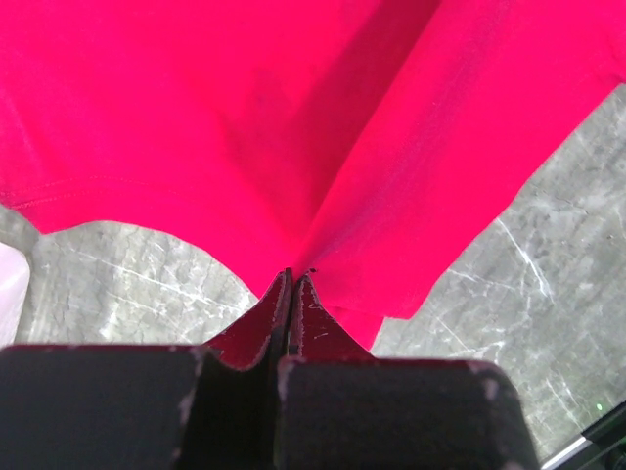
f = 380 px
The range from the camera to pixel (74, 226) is 225 millimetres.
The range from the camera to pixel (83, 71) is 182 millimetres.
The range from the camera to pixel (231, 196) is 208 millimetres.
